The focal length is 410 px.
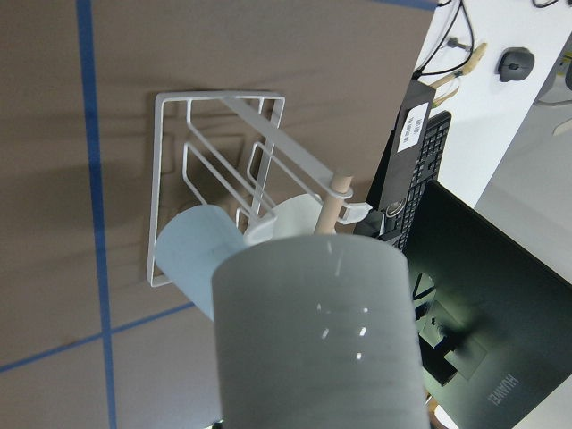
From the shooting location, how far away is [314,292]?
109 millimetres

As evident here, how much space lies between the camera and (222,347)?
12.4cm

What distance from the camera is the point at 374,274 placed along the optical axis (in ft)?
0.39

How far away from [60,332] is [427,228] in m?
0.57

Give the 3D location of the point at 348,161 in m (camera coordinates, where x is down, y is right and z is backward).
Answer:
(-0.072, 0.085, -0.575)

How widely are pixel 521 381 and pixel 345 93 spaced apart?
0.53 metres

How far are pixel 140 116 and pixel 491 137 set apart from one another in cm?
93.8

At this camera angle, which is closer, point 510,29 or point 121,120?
point 121,120

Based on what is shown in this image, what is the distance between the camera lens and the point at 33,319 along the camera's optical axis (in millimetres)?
420

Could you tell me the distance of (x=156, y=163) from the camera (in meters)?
0.39

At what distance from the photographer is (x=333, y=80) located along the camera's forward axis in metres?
0.47

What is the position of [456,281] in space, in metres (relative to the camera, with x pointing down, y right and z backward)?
(0.117, 0.288, -0.703)

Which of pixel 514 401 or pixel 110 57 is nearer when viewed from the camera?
pixel 110 57

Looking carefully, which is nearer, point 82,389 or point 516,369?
point 82,389

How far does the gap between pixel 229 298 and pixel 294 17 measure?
0.34 meters

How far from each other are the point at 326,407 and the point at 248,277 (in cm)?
4.0

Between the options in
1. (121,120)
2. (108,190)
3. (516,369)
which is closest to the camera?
(121,120)

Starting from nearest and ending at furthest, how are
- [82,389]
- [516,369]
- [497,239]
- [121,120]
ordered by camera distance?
[121,120] < [82,389] < [497,239] < [516,369]

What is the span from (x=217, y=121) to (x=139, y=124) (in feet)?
0.25

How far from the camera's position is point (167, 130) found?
1.251 feet

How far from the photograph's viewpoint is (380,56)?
1.612ft

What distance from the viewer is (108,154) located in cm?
36.4

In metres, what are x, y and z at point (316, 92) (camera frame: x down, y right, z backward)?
(-0.136, 0.033, -0.465)
